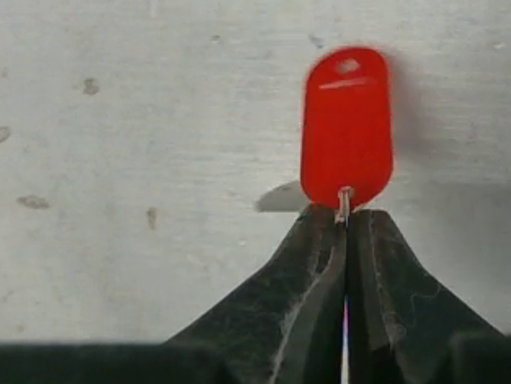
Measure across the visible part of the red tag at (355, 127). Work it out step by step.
Physical size: about 2.2 cm
Opposite edges: (304, 127), (391, 127)
Size in the image = 391 - 304 = 87 px
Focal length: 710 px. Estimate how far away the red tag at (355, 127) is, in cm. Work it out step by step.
Distance from the camera = focal length * physical size / size in the image = 710 * 2.2 / 87 = 18.0 cm
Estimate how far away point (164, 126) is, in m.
0.206
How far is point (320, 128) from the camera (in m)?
0.178
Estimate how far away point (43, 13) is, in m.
0.209
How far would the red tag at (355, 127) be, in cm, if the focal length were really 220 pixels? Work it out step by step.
Distance from the camera = focal length * physical size / size in the image = 220 * 2.2 / 87 = 5.6 cm
